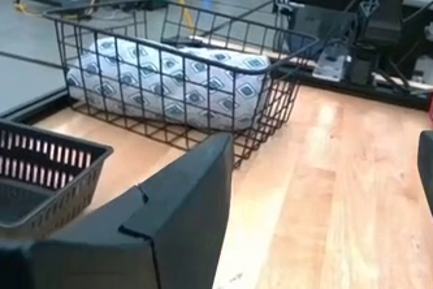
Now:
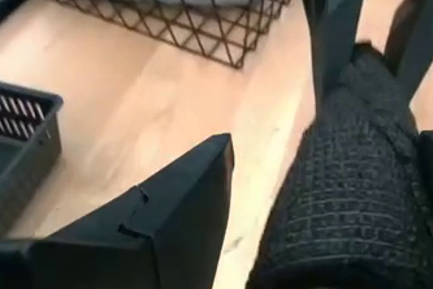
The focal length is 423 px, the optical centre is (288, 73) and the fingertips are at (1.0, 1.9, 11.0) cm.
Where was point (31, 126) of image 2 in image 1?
[72, 176]
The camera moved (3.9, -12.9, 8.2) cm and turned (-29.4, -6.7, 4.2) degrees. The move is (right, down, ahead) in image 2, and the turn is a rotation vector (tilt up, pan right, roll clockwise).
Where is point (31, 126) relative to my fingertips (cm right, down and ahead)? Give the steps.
Match in image 1: (72, 176)
Lens distortion: small
With the camera's turn undone = (72, 176) rotated by (29.4, 6.7, -4.2) degrees = (131, -32)
Parallax in y = -32 - 126 = -158 px
Pixels from centre = -32 - 73 = -105 px
Depth = (focal length · move down - pixels from centre · move ahead) / parallax = (423 · (-12.9) - (-105) · 8.2) / (-158) = (-5456.7 - (-861)) / (-158) = -4595.7 / (-158) = 29.1 cm
Right of the camera ≈ -17.9 cm
Down from the camera ≈ 3.7 cm
From the fingertips = (right, down, depth) - fingertips = (-17.9, 3.7, 29.1) - (1.0, 1.9, 11.0) = (-18.9, 1.8, 18.1) cm
Would closing now pinch that exact spot? no
